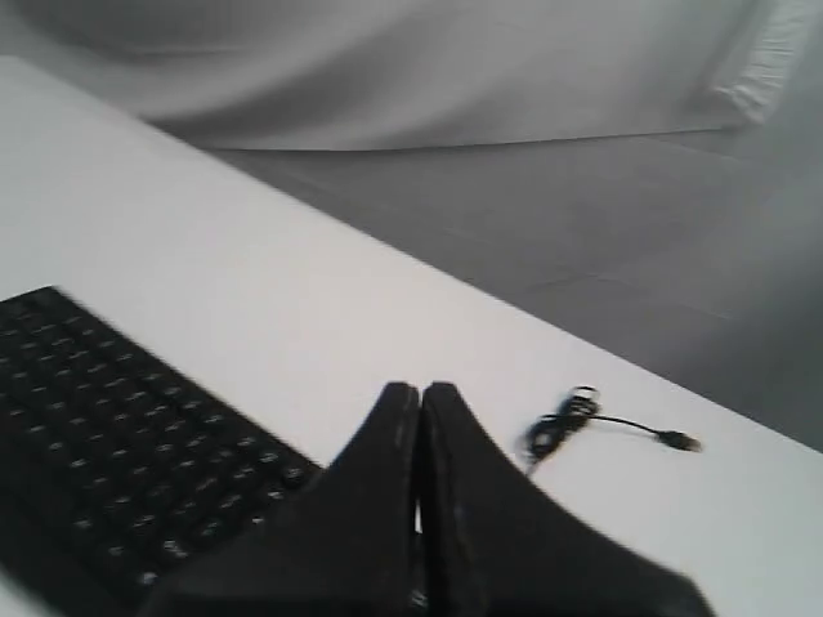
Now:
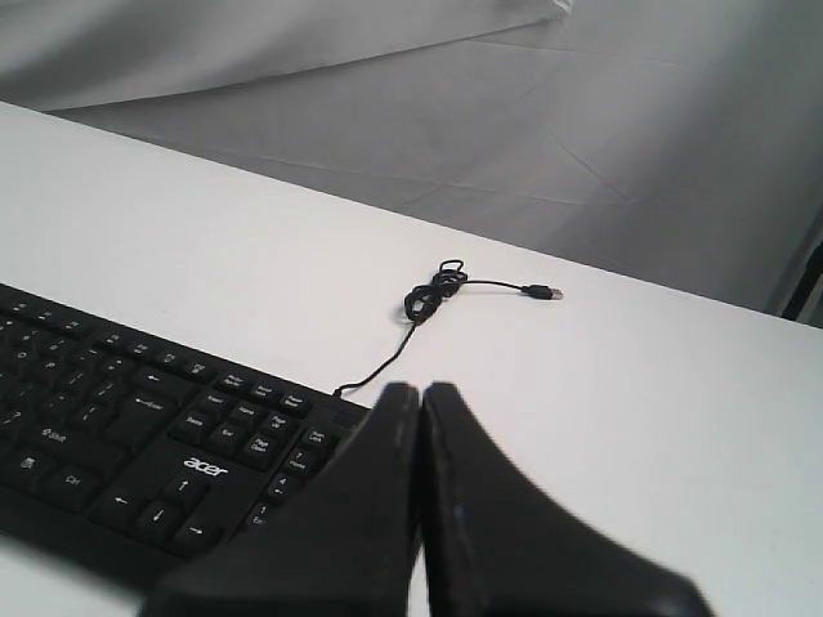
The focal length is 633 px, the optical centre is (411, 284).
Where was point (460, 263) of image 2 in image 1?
[592, 391]
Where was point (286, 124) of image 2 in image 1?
[439, 192]
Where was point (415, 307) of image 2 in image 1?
[538, 440]
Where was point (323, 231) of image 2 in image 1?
[453, 326]
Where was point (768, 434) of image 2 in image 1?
out of view
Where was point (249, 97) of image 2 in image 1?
[409, 162]
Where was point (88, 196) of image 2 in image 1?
[241, 255]
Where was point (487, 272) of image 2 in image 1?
[621, 405]
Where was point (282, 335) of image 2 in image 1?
hidden
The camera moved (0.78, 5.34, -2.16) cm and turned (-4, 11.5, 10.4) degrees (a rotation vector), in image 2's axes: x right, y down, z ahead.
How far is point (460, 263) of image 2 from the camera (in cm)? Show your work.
Match in image 1: (592, 391)
Lens distortion: small
Without the rotation = (592, 391) rotated by (4, -11.5, -10.4) degrees = (472, 321)
Shift in y = 321 − 263 = 58 px
Pixels from centre = 321 − 284 = 37 px
Depth = (focal length × move down − pixels from centre × move ahead) ÷ shift = (633 × 5.34 − 37 × (-2.16)) ÷ 58 = (3380.22 − (-79.92)) ÷ 58 = 3460.14 ÷ 58 = 59.7 cm
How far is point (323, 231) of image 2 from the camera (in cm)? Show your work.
Match in image 1: (453, 326)
Lens distortion: small
Without the rotation = (453, 326) rotated by (4, -11.5, -10.4) degrees = (329, 285)
Shift in y = 285 − 231 = 54 px
Pixels from centre = 285 − 284 = 1 px
Depth = (focal length × move down − pixels from centre × move ahead) ÷ shift = (633 × 5.34 − 1 × (-2.16)) ÷ 54 = (3380.22 − (-2.16)) ÷ 54 = 3382.38 ÷ 54 = 62.6 cm
